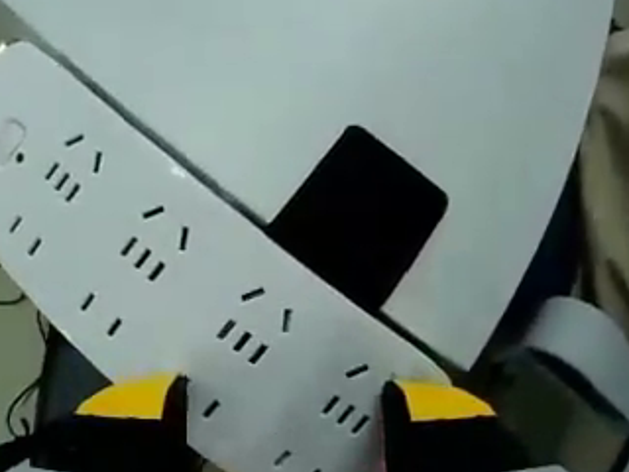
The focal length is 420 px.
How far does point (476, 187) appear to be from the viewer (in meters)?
0.160

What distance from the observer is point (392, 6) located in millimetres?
169

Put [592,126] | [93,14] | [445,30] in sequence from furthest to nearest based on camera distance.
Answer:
[592,126], [445,30], [93,14]

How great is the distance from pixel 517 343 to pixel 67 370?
33.18 inches

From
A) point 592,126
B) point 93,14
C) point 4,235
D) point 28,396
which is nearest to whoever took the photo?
point 4,235

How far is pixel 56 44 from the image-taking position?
0.143m

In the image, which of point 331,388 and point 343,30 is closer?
point 331,388

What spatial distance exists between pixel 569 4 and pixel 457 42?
11.0 centimetres

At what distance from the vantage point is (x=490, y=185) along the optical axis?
0.162 meters

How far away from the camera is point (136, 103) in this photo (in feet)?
0.476

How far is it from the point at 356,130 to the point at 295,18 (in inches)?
2.31

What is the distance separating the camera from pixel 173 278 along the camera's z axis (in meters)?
0.125

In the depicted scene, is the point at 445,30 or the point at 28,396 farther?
the point at 28,396

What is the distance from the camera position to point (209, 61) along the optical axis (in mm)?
152

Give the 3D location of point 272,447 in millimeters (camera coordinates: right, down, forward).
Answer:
(-12, 70, 123)

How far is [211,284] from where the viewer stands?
12.7cm

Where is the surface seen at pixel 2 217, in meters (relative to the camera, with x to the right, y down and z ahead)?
(-0.114, -0.004, 0.120)

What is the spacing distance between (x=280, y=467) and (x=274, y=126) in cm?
12.3

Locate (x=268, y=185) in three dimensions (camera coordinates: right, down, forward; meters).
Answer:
(-0.017, -0.018, 0.148)

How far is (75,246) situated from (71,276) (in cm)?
1.0

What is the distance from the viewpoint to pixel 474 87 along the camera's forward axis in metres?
0.169

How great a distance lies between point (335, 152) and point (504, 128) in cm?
8.1

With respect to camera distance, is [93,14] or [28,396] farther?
[28,396]
